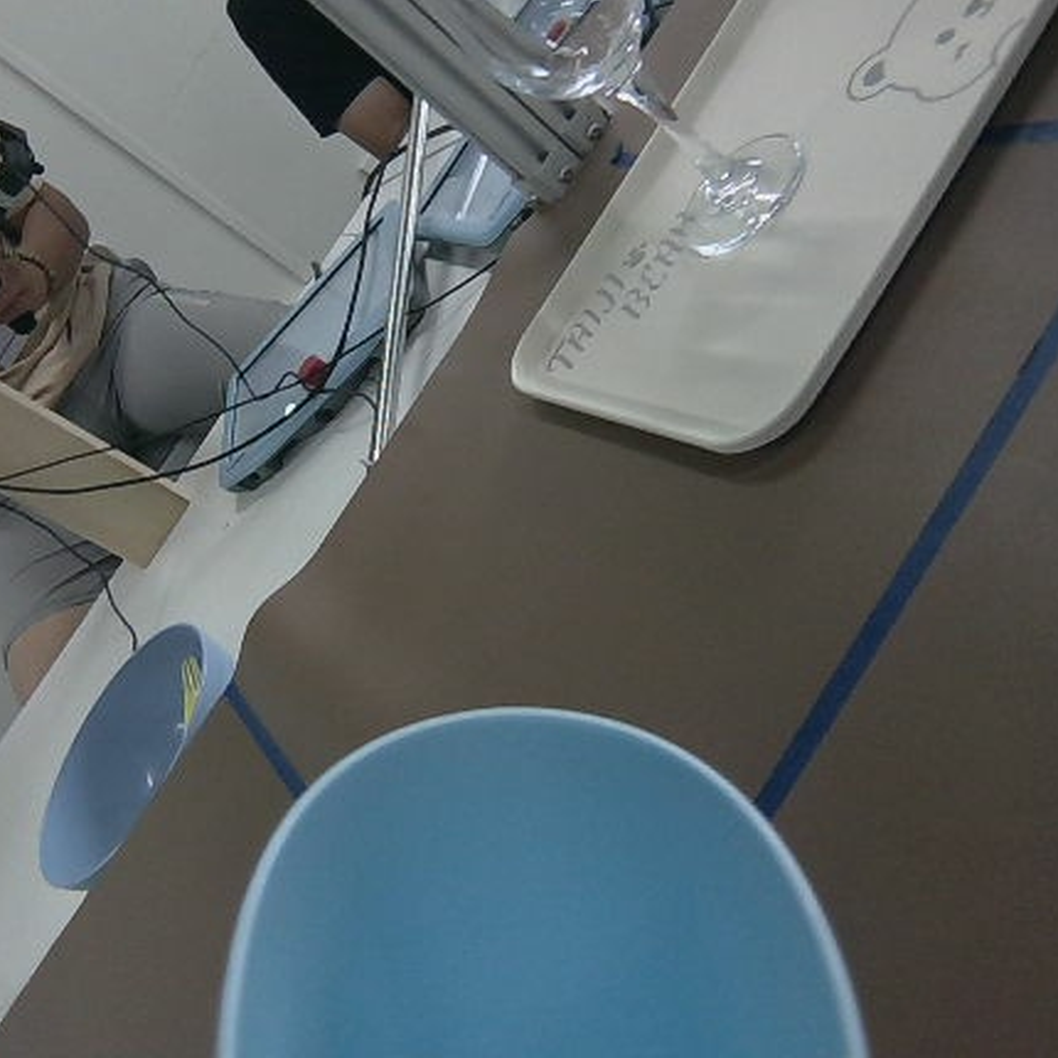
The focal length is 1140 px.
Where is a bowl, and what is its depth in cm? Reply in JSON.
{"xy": [151, 712], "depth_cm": 87.8}
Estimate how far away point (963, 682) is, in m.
0.34
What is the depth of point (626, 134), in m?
0.69
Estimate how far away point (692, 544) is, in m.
0.46
